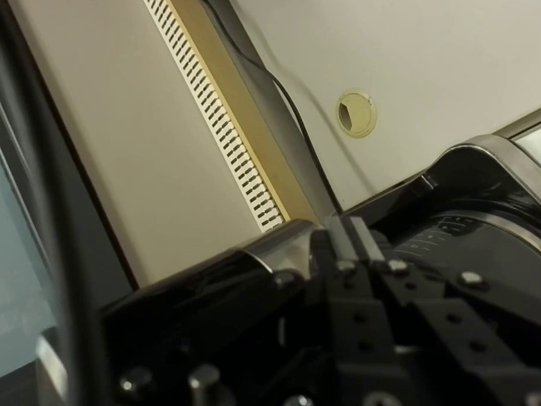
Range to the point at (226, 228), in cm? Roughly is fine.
61
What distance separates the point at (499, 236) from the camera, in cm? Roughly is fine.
32
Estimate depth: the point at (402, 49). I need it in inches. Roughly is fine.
21
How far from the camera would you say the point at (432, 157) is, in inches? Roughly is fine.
22
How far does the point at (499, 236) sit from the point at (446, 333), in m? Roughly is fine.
0.27
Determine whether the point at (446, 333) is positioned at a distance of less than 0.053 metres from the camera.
no
